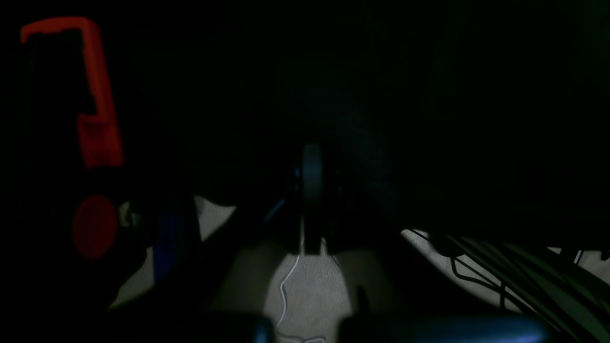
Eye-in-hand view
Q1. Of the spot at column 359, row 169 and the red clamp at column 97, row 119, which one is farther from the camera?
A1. The spot at column 359, row 169 sits farther back.

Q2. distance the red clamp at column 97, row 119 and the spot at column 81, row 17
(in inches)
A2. About 1.4 in.

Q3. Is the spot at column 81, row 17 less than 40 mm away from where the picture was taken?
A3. No.

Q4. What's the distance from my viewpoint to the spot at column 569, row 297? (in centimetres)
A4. Somewhere near 28.9 cm.

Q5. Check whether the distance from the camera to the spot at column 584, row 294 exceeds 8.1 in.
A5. Yes.

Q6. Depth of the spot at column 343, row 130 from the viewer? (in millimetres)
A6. Depth: 121 mm.

